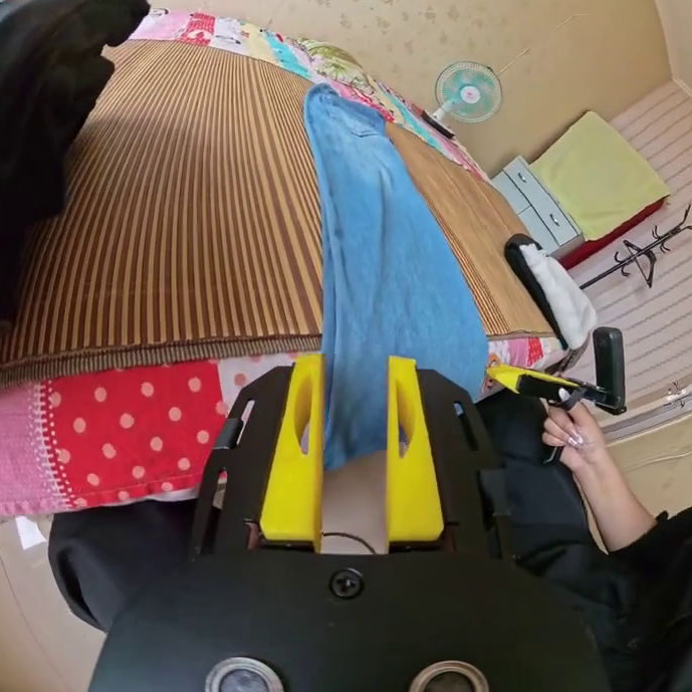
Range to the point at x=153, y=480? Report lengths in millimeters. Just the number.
165
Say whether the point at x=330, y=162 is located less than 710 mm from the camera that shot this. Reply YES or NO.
YES.
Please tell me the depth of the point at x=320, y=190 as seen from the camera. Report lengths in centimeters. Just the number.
37.1
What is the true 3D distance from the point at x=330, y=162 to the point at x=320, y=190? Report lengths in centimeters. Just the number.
9.7
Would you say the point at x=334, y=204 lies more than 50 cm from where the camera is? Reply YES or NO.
NO.
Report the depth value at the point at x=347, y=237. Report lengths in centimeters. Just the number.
33.9
